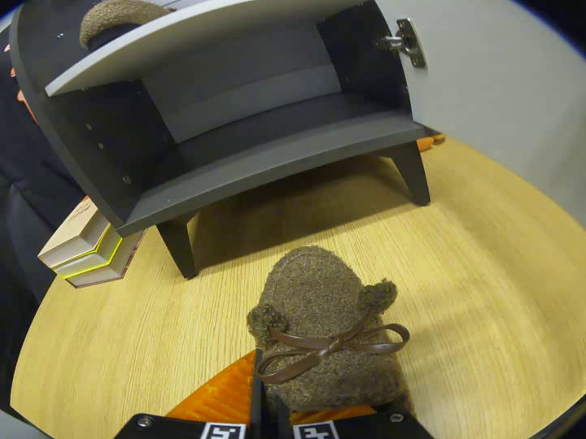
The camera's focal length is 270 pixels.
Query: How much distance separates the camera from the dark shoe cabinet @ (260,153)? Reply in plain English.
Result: I'd estimate 272 millimeters.
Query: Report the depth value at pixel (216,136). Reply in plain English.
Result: About 404 millimeters from the camera.
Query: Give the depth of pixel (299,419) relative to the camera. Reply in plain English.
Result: The camera is 68 millimeters from pixel (299,419).
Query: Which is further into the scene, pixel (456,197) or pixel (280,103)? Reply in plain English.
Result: It would be pixel (280,103).
